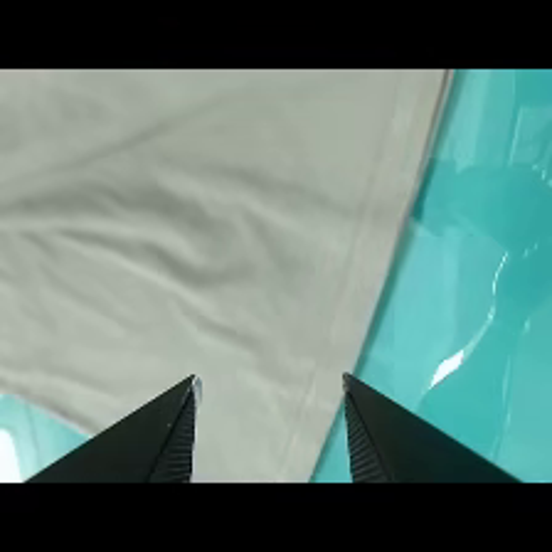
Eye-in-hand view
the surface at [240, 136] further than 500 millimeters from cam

No.

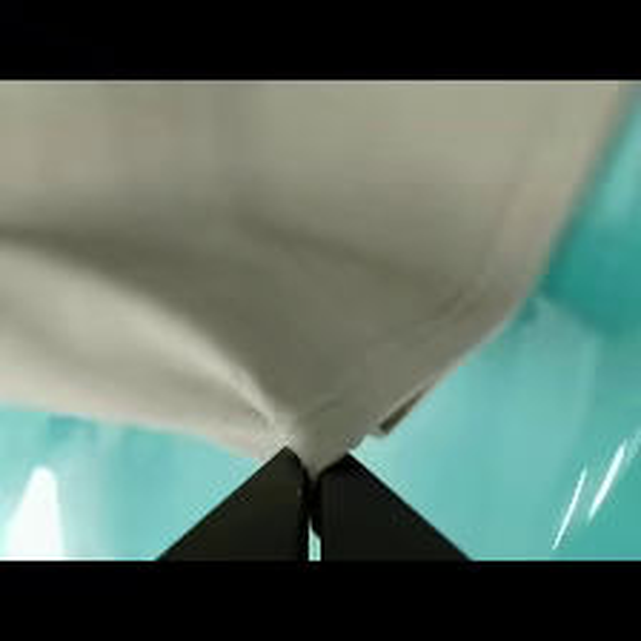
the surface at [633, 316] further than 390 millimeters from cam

No.

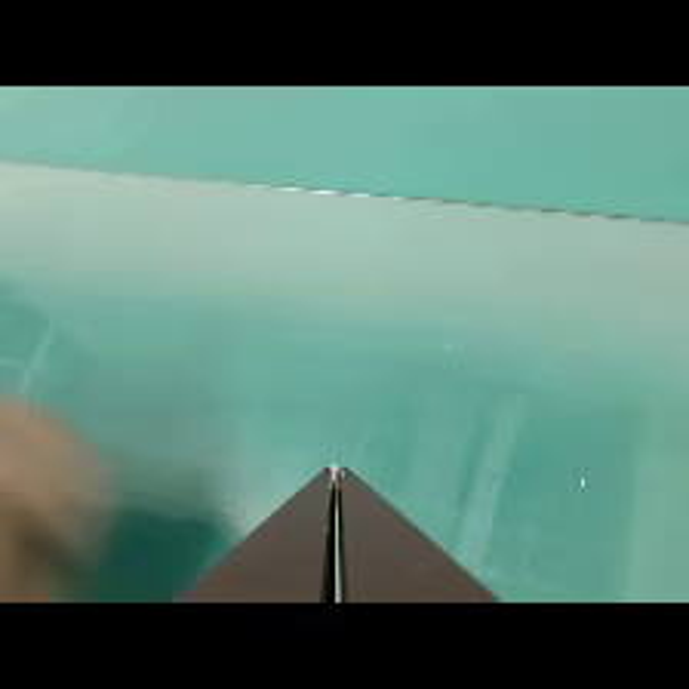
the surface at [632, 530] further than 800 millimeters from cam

No.

